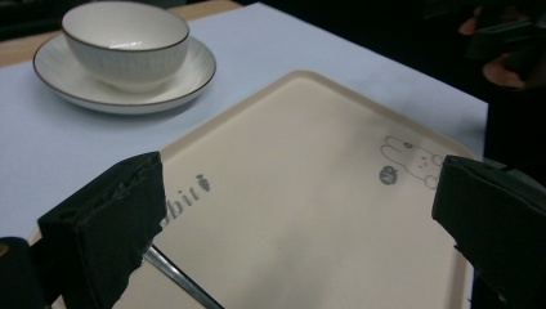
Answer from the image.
Prompt: Figure out the depth difference between pixel <285, 234> and the closer handle at <180, 285>
Report lengths in centimetres. Format: JSON
Response: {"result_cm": 4.3}

Prompt: Is it more than 5 centimeters from the camera to pixel <144, 222>? Format: JSON
Response: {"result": true}

Prompt: How long would a straight line from pixel <195, 152> to the handle at <180, 285> be? Report lengths in centimetres. Format: JSON
Response: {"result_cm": 12.3}

Prompt: I'd like to know the distance between pixel <383, 156> and pixel <45, 25>. Report lengths in centimetres. Format: JSON
Response: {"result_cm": 200.7}

